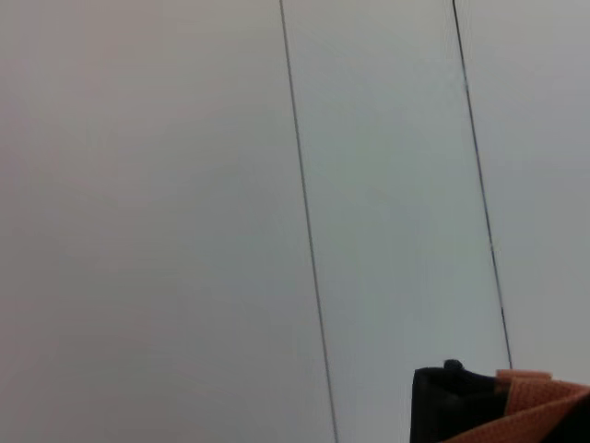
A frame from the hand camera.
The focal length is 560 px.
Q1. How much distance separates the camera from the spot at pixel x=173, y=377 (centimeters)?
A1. It's roughly 46.1cm from the lens.

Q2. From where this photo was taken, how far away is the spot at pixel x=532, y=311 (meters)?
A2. Somewhere near 0.816m.

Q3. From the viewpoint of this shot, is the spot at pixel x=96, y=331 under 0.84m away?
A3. yes

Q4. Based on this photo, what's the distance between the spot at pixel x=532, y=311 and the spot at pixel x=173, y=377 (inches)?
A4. They're about 22.4in apart.

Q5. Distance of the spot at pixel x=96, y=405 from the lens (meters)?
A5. Its depth is about 0.422m.

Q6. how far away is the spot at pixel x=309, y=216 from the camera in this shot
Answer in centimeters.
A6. 58.0cm or so.

